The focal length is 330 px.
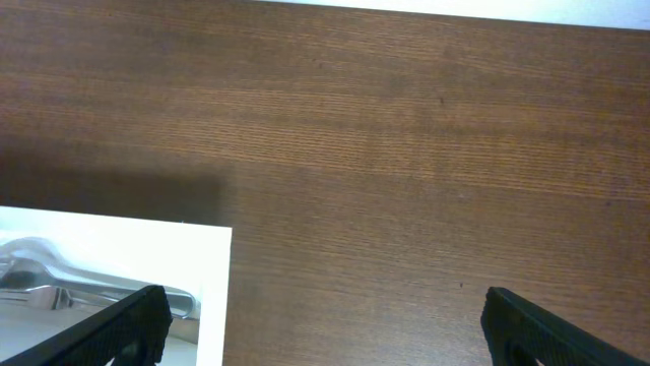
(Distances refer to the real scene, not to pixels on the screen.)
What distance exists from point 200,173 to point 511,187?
0.272 m

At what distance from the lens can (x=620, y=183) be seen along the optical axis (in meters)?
0.275

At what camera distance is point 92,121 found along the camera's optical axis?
0.306 meters

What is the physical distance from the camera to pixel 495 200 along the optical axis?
0.279 m

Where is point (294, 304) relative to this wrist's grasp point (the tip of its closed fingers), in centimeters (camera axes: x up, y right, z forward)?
(-7.0, -2.4, 18.6)

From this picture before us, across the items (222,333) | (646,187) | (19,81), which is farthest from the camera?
(19,81)

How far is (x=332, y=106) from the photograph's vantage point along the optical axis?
29.5 cm

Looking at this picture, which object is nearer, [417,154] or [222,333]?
[222,333]

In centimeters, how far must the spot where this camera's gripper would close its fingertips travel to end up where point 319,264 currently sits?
19.2

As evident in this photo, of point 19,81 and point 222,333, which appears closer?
point 222,333

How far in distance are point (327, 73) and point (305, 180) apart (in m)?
0.099

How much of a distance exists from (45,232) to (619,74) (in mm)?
489

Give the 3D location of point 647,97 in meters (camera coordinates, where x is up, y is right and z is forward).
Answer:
(0.072, 0.279, 0.280)

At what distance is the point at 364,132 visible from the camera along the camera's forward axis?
291mm

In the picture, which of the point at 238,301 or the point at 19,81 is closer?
the point at 238,301

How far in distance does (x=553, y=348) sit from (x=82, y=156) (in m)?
0.363

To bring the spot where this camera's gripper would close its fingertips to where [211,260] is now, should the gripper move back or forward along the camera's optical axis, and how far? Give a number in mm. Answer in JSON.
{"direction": "forward", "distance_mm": 143}

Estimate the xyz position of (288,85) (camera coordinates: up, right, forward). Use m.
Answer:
(0.087, -0.030, 0.298)

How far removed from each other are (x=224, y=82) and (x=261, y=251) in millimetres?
157

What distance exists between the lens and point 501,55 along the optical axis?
0.951 feet

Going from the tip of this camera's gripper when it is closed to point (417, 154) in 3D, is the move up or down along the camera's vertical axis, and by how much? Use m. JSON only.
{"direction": "up", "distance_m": 0.059}

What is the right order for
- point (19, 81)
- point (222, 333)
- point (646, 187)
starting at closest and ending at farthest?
point (222, 333)
point (646, 187)
point (19, 81)

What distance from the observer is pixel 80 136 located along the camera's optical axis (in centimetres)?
30.5

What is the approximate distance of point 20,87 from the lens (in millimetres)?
314

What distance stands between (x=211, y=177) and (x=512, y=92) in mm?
276

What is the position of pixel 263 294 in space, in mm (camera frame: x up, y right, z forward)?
(-97, -50, 283)

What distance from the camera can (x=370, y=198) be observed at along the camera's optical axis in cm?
28.6
